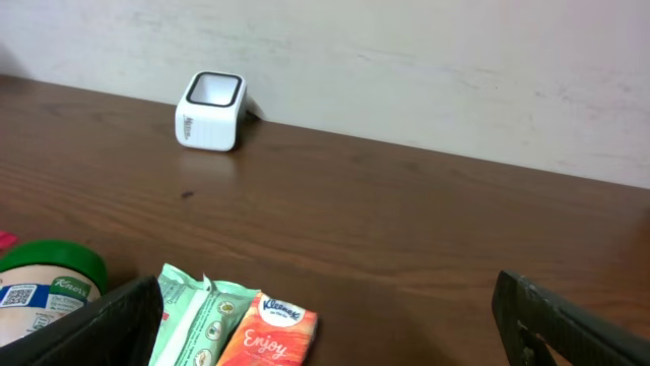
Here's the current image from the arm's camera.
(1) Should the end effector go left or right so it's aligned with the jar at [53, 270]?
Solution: Pretty sure it's left.
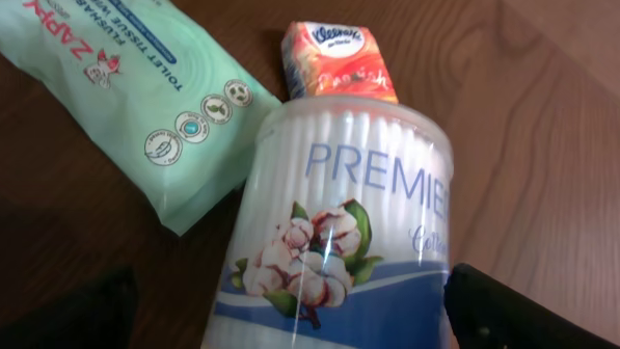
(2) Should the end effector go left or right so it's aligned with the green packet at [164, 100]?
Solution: Pretty sure it's left.
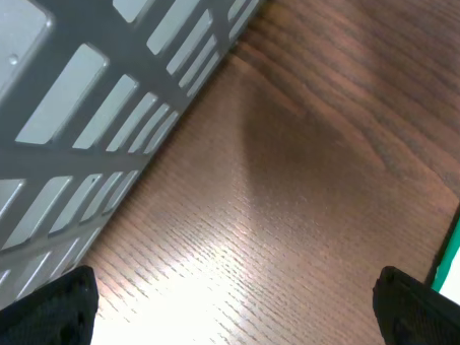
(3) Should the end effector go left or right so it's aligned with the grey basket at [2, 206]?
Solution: Pretty sure it's left.
